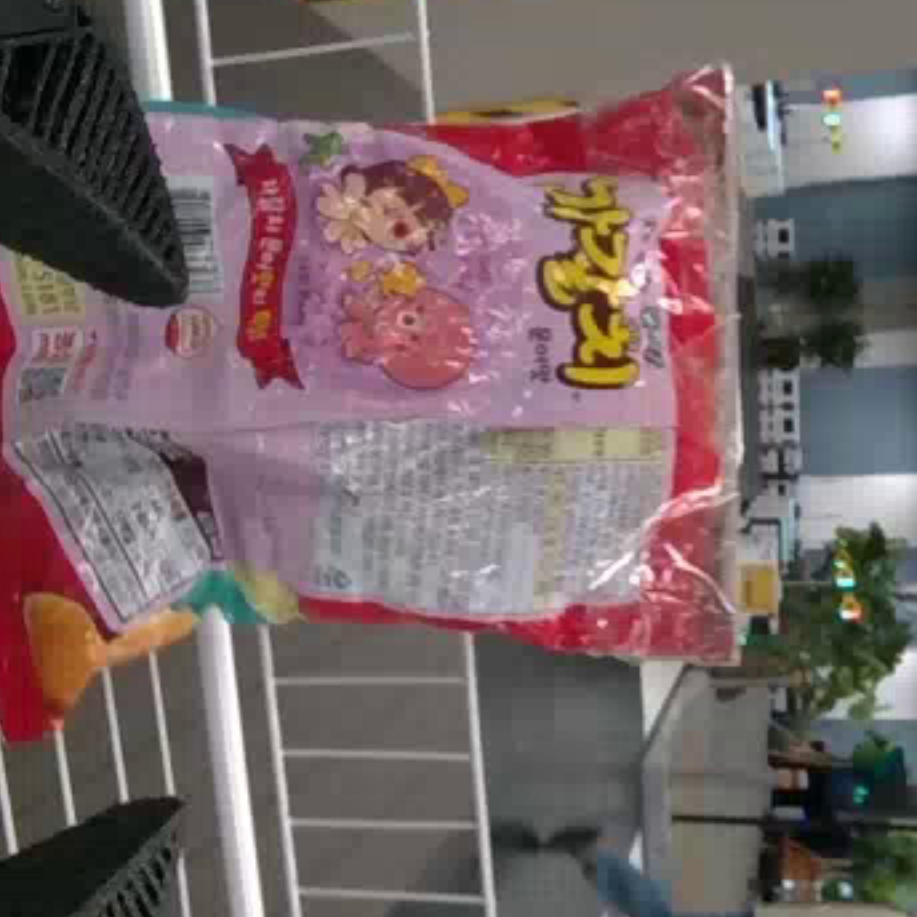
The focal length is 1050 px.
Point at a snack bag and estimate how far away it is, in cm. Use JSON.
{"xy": [433, 393], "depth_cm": 26.7}
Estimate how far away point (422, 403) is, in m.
0.266
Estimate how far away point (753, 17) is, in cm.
162.9
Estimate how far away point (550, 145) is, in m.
0.301
